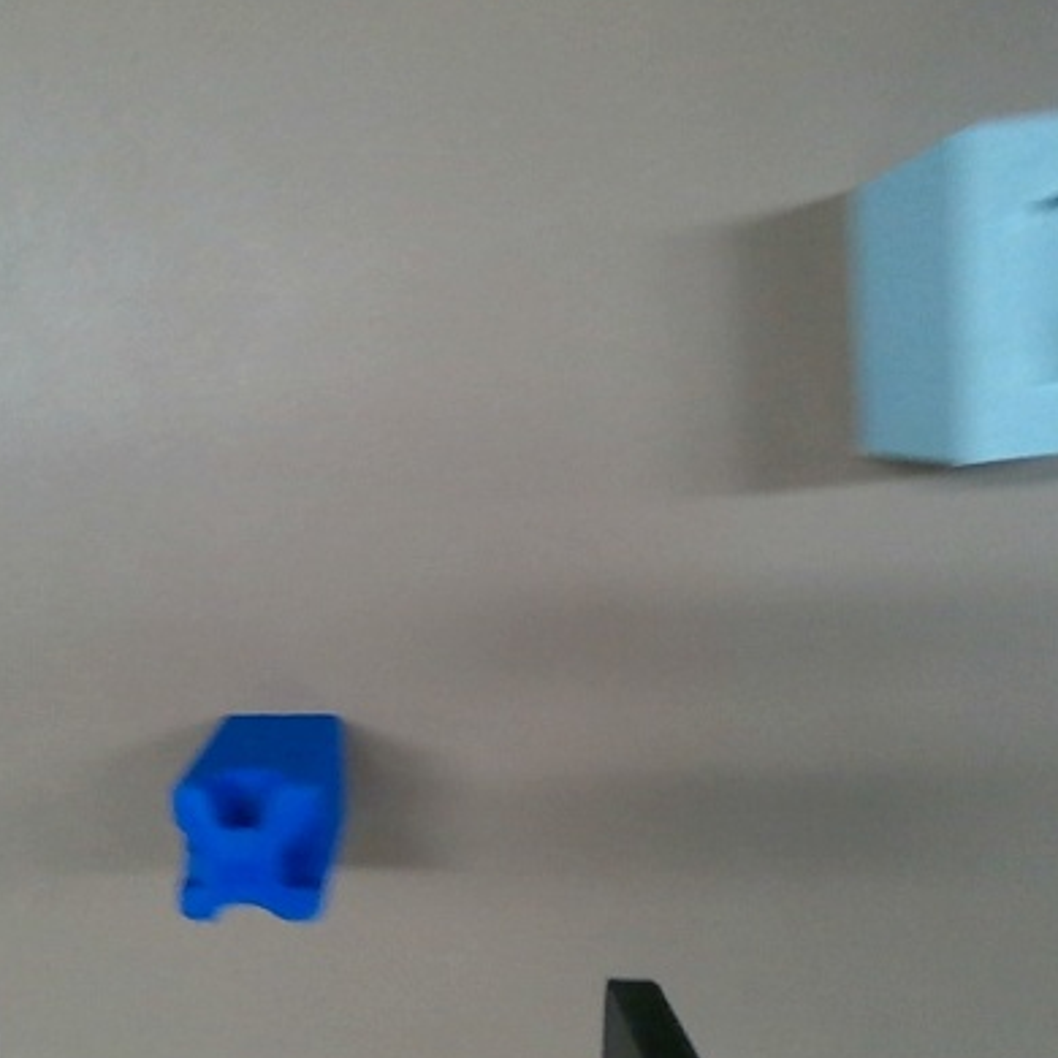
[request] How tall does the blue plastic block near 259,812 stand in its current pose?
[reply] 88 mm
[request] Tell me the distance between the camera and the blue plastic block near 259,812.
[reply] 329 mm
